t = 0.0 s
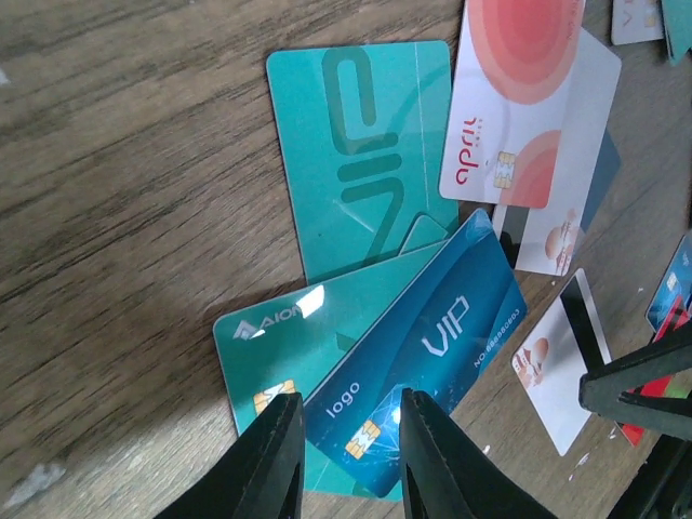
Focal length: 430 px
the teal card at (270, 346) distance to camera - 10.3 centimeters
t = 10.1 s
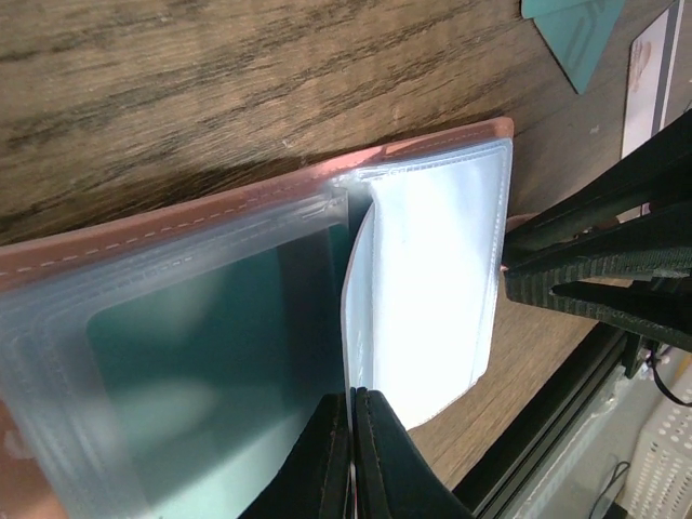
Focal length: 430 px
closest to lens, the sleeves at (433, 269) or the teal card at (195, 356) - the teal card
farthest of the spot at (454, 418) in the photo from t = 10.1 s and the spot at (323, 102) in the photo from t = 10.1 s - the spot at (454, 418) in the photo from t = 10.1 s
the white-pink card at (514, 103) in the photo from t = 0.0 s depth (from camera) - 13.2 centimeters
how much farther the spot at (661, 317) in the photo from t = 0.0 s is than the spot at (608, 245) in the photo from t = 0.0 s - 5.1 centimeters
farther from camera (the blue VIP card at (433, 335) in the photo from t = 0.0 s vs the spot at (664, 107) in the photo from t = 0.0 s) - the spot at (664, 107) in the photo from t = 0.0 s
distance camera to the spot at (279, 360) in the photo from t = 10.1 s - 10.8 centimeters
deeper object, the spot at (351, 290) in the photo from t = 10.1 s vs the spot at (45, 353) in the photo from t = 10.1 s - the spot at (351, 290) in the photo from t = 10.1 s
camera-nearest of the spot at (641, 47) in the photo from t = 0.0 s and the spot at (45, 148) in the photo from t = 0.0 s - the spot at (45, 148) in the photo from t = 0.0 s
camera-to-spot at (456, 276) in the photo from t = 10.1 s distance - 13.9 centimeters
